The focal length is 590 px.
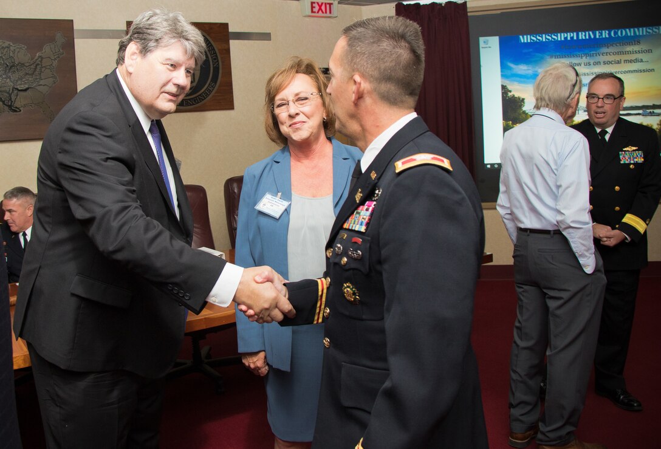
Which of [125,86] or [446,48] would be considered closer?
[125,86]

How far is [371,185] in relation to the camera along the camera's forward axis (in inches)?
52.2

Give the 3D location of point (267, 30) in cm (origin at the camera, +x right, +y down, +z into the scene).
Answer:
(-62, -191, 581)

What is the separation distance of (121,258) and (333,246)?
24.1 inches

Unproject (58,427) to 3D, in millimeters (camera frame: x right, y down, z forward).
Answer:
(-812, 605, 1761)

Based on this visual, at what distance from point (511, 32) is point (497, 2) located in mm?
338

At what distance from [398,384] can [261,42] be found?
17.0 feet

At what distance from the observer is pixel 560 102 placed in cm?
278

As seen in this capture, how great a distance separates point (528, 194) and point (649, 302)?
314 cm

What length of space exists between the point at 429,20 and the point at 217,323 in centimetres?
435

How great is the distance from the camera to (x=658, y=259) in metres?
6.09

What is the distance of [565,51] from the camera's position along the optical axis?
19.8 ft

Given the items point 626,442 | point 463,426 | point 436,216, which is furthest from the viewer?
point 626,442

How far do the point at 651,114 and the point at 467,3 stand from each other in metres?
2.17

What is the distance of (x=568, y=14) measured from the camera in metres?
5.97

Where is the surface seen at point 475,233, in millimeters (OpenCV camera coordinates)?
(277, 17, 1132)

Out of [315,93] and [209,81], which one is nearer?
[315,93]

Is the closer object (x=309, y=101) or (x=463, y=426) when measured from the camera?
(x=463, y=426)

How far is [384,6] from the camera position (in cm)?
632

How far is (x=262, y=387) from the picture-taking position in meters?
3.85

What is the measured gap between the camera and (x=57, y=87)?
4844mm

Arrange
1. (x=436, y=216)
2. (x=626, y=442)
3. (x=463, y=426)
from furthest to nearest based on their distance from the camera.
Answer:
(x=626, y=442) → (x=463, y=426) → (x=436, y=216)

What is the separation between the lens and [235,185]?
4.82 m
